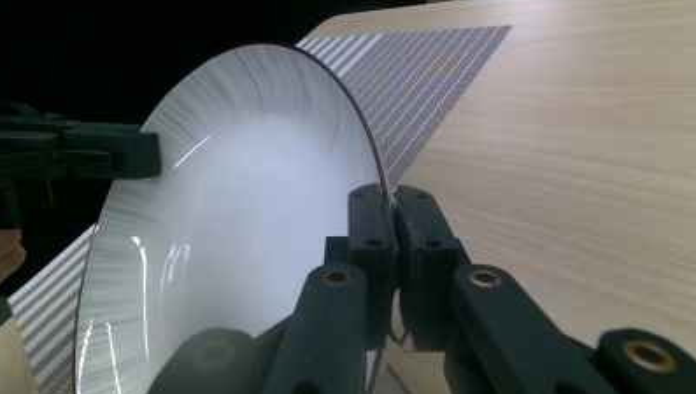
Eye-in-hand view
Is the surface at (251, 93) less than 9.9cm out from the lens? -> No
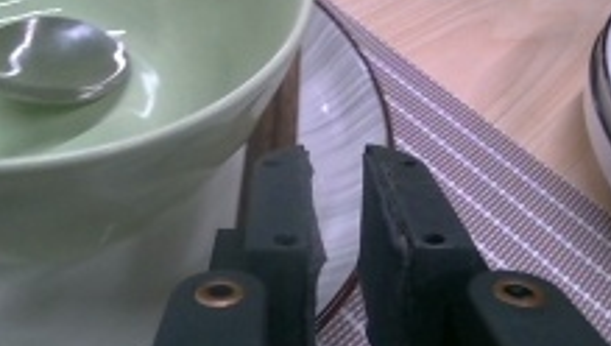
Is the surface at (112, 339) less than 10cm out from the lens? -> No
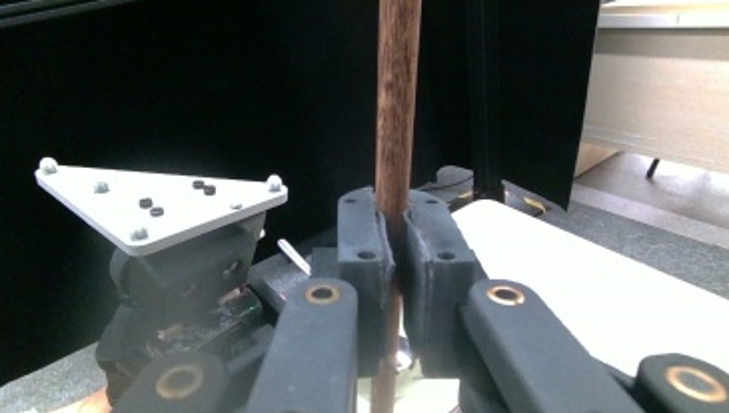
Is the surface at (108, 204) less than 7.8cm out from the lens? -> No
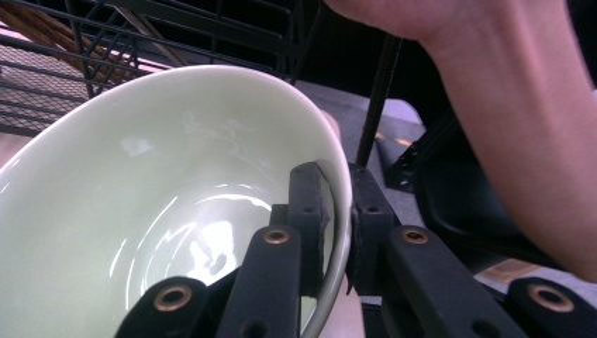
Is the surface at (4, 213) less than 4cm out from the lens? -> No
